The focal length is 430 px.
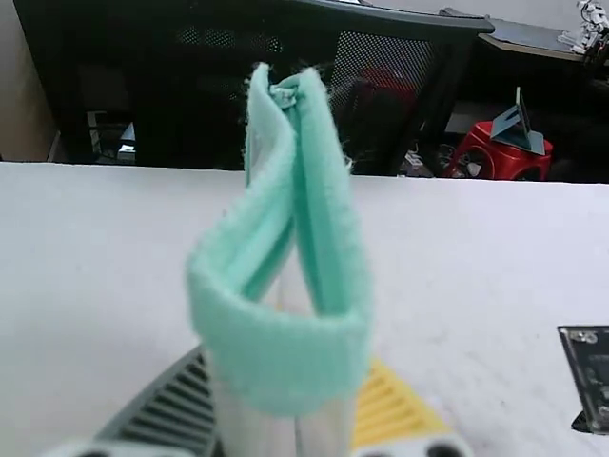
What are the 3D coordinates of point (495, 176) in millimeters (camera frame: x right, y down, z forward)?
(748, -198, 1695)

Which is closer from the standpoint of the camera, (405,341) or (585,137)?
(405,341)

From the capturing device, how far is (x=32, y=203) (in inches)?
15.86

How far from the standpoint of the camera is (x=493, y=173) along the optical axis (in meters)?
1.691

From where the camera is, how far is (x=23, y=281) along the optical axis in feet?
1.079

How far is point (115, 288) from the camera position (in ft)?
1.106

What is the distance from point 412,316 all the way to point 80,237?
294 millimetres

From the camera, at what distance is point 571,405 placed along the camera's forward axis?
31.0 cm

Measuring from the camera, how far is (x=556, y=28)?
2.152 m

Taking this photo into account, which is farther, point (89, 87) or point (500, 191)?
point (89, 87)

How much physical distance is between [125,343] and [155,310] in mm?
33

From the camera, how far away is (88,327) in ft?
0.999

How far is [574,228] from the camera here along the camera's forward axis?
0.520 metres

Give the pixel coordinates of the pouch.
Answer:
[304,237]

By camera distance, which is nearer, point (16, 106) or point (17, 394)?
point (17, 394)

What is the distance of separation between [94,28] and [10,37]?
1.121 ft

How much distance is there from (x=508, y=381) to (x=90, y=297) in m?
0.318

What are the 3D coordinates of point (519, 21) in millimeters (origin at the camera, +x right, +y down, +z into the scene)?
(1066, -1024, 2143)
